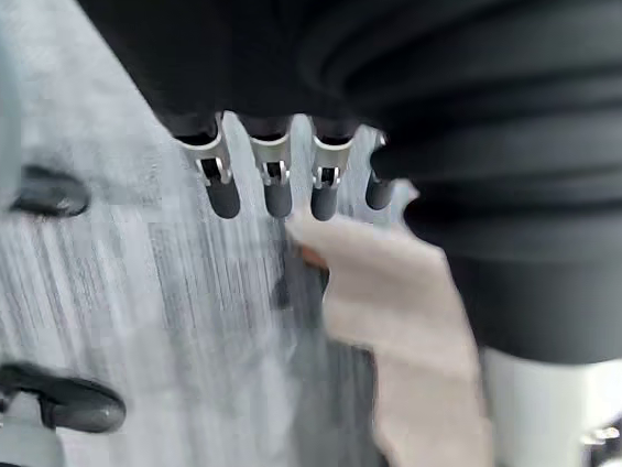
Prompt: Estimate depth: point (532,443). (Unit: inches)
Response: 3.1 inches

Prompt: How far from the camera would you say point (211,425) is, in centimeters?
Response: 65.6 centimeters

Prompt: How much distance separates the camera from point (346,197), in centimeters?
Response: 67.0 centimeters

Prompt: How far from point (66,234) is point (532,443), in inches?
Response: 24.9 inches

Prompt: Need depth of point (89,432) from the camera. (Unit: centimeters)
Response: 56.2 centimeters

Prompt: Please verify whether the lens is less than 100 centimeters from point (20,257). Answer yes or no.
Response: yes

